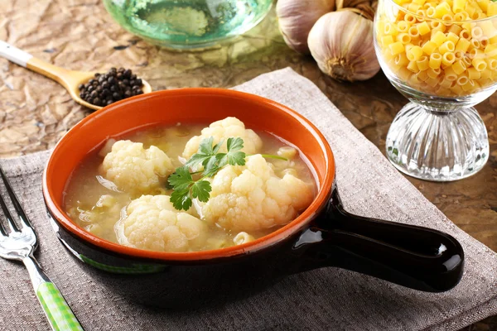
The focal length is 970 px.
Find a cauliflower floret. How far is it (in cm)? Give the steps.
Pixel: (255, 197)
Edge pixels: (203, 206), (312, 193)
Apparent size = sqrt((312 - 203)^2 + (206 - 193)^2) = 110 px
True size: about 6.3 cm
Distance = focal length * true size / apparent size = 970 * 6.3 / 110 = 55.6 cm
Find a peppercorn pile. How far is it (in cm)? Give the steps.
Pixel: (111, 87)
Edge pixels: (79, 94), (141, 79)
Apparent size = sqrt((141 - 79)^2 + (94 - 79)^2) = 64 px
True size: about 4.9 cm
Distance = focal length * true size / apparent size = 970 * 4.9 / 64 = 74.3 cm
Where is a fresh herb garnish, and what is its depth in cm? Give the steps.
Pixel: (209, 170)
Edge pixels: (170, 199), (243, 141)
Apparent size = sqrt((243 - 170)^2 + (199 - 141)^2) = 93 px
True size: about 5.4 cm
Distance = focal length * true size / apparent size = 970 * 5.4 / 93 = 56.3 cm
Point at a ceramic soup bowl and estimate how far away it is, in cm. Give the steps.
Pixel: (252, 257)
Edge pixels: (46, 175), (460, 261)
Apparent size = sqrt((460 - 46)^2 + (261 - 175)^2) = 423 px
True size: about 22.8 cm
Distance = focal length * true size / apparent size = 970 * 22.8 / 423 = 52.3 cm
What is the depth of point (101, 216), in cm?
56.4
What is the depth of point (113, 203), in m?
0.574
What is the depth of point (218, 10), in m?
0.808
